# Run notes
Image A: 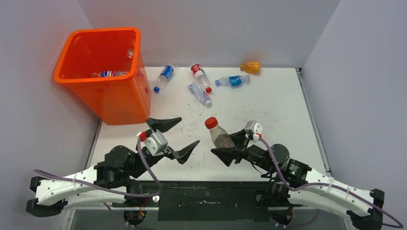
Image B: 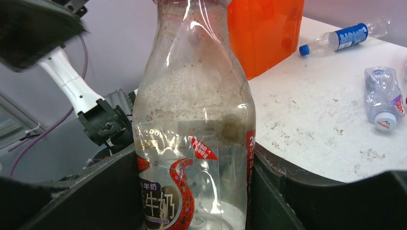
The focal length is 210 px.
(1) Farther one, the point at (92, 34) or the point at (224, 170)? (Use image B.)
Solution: point at (92, 34)
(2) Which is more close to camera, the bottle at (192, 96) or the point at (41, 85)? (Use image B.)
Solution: bottle at (192, 96)
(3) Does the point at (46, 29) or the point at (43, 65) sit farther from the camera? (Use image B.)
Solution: point at (43, 65)
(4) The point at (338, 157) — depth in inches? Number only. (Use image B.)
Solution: 15.7
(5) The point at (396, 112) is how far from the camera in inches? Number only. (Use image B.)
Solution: 15.4
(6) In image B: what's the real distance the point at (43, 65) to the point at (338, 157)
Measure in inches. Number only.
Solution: 25.1
